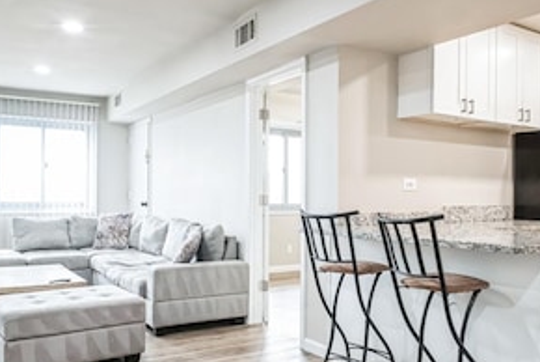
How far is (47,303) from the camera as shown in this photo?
3.43 meters

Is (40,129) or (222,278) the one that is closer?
(222,278)

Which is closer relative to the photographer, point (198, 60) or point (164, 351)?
point (164, 351)

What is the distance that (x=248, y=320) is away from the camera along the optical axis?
15.6 ft

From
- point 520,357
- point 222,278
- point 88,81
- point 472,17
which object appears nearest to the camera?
point 520,357

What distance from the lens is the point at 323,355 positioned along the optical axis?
3.79m

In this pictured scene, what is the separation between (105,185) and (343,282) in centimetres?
525

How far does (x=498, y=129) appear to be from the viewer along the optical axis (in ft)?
15.2

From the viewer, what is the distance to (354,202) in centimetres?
371

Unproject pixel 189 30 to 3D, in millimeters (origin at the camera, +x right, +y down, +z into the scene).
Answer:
(-672, -1246, 4521)

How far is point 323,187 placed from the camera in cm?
376

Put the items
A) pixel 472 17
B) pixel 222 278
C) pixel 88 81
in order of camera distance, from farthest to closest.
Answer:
1. pixel 88 81
2. pixel 222 278
3. pixel 472 17

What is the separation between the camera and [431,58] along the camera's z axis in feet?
12.2

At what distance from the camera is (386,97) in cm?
391

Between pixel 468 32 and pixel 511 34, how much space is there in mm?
1166

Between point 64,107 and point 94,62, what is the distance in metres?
2.17

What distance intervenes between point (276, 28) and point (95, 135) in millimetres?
4844

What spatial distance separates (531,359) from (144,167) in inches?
228

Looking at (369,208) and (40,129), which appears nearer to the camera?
(369,208)

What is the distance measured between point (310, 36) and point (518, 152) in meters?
2.50

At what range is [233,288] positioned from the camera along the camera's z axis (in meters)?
4.68

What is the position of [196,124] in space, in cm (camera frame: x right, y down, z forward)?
(-80, -62, 593)

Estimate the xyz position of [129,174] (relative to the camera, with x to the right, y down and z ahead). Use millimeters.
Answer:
(-2080, -94, 8055)
